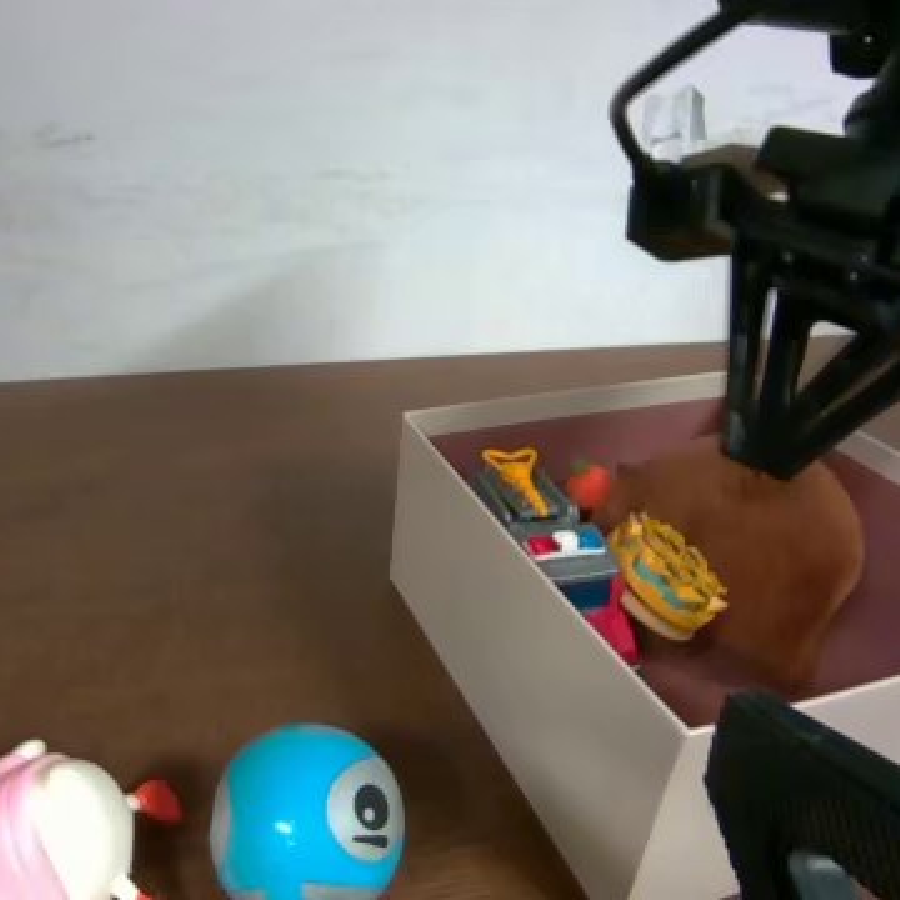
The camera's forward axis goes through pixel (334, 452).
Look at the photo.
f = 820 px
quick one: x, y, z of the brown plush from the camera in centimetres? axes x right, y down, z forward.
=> (18.0, 3.3, 32.8)
